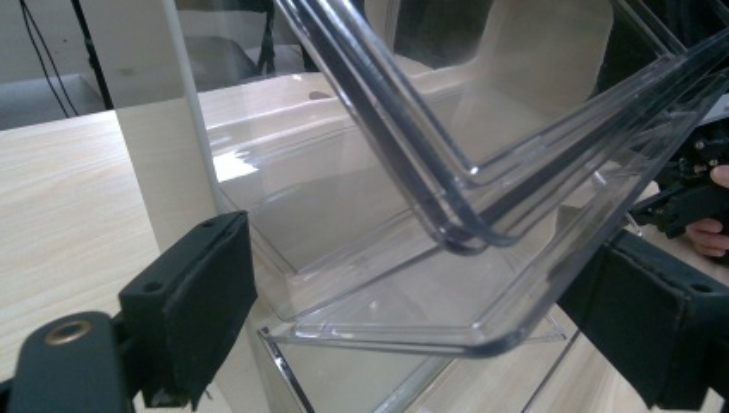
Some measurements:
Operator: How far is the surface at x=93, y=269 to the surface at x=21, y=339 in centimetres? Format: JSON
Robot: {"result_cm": 5.6}
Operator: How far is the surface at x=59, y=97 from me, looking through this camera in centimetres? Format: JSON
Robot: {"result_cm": 122.3}
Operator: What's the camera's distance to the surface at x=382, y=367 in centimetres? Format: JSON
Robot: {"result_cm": 24.0}
